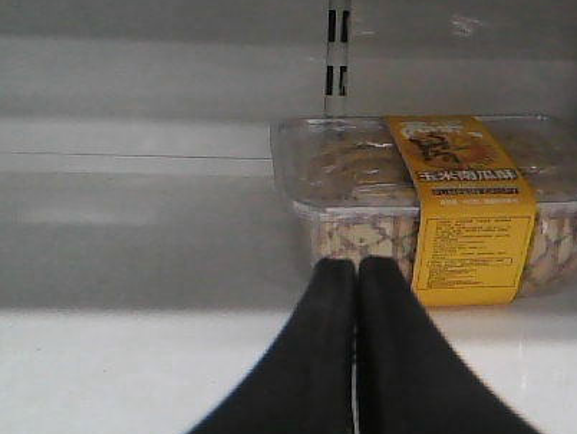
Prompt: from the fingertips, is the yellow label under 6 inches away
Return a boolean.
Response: False

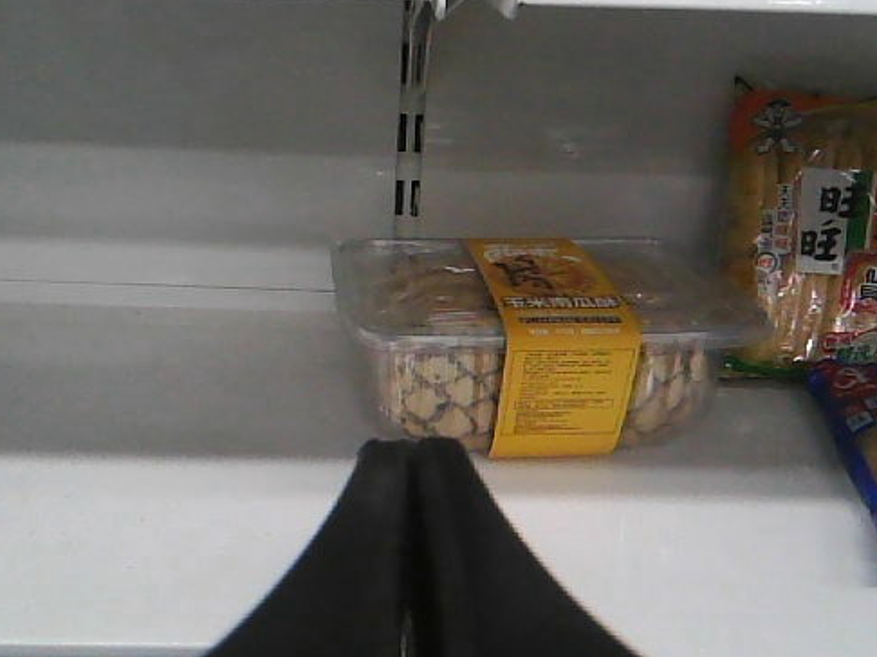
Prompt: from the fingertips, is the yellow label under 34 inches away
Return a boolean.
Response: True

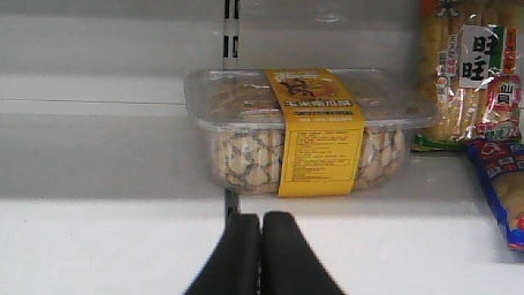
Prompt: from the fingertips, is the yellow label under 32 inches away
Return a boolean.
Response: True

